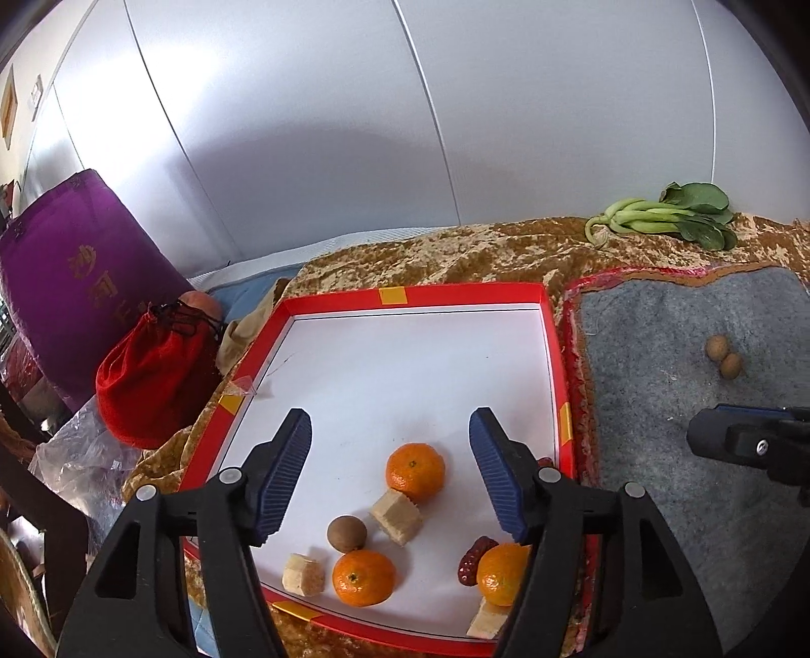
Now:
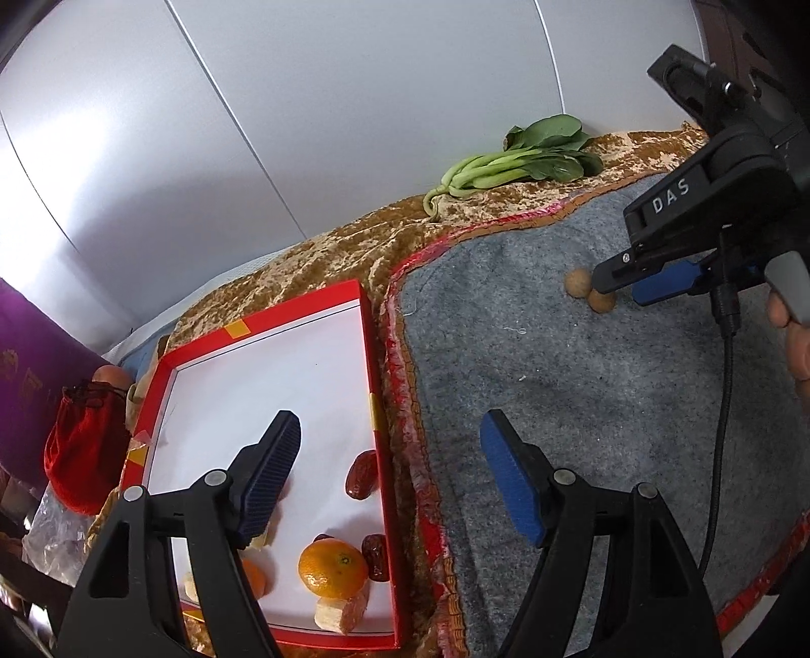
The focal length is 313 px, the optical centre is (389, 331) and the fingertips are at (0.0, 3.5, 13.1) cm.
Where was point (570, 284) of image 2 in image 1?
[713, 347]
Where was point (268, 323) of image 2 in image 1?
[430, 299]
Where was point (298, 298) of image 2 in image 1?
[472, 284]
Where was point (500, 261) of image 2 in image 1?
[661, 308]
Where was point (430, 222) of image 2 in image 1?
[597, 249]
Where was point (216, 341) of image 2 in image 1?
[360, 301]
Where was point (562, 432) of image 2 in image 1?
[695, 472]
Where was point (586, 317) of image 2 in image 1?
[716, 379]
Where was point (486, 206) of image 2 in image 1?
[644, 250]
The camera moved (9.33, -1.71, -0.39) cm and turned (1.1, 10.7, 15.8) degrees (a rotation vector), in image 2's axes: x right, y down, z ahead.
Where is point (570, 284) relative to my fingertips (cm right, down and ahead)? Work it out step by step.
In image 1: (713, 347)
Lens distortion: too large to triangulate
Estimated depth ≈ 19.8 cm
Right of the camera ≈ 13.2 cm
Down from the camera ≈ -3.4 cm
Offset = (right, down, depth) − fingertips = (13.2, -3.4, 19.8) − (0.0, 3.5, 13.1) = (13.2, -6.9, 6.7) cm
Would the fingertips close on that exact spot? no
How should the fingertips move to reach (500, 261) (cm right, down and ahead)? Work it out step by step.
In image 1: (661, 308)
Lens distortion: too large to triangulate
Estimated depth ≈ 23.8 cm
Right of the camera ≈ 9.0 cm
Down from the camera ≈ -5.7 cm
Offset = (right, down, depth) − fingertips = (9.0, -5.7, 23.8) − (0.0, 3.5, 13.1) = (9.0, -9.2, 10.7) cm
Would the fingertips close on that exact spot? no
